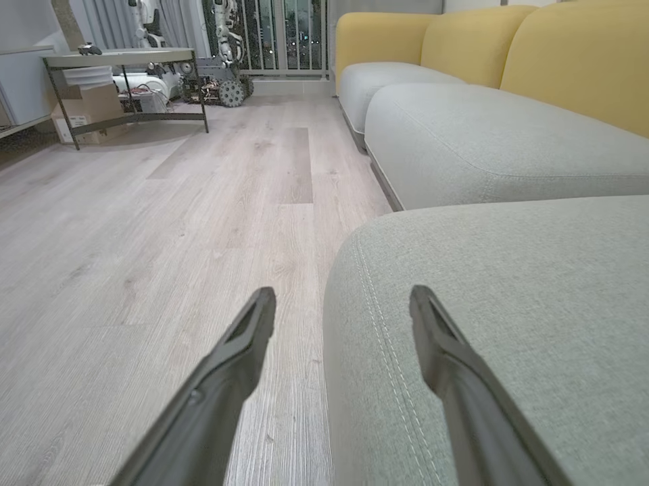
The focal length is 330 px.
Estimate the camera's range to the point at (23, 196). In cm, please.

Approximately 140.7 cm.

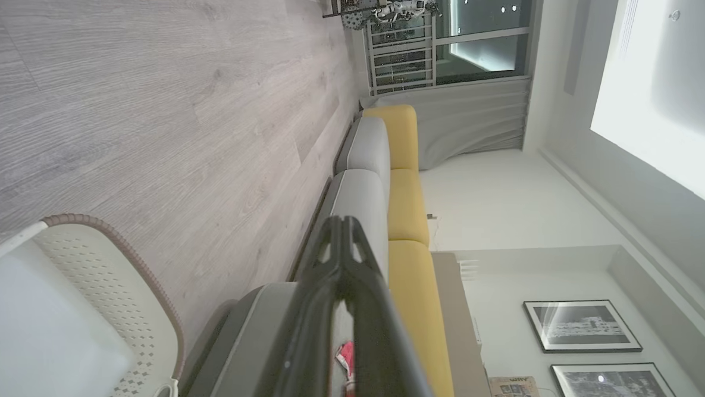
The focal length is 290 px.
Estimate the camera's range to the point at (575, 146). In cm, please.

Approximately 313.5 cm.

